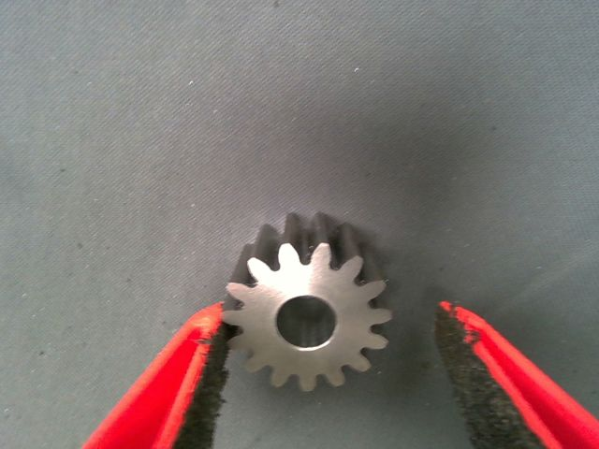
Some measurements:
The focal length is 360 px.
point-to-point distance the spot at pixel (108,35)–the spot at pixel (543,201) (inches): 5
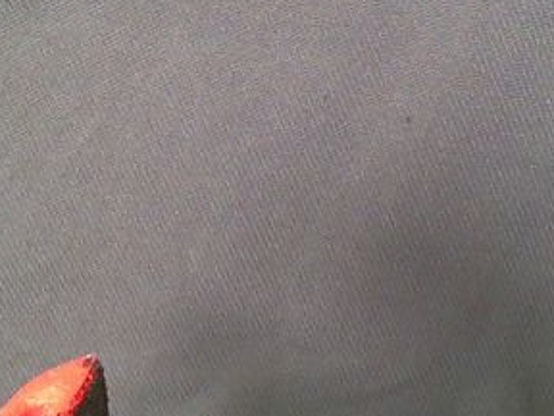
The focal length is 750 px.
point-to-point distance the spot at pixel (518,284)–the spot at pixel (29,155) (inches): 4
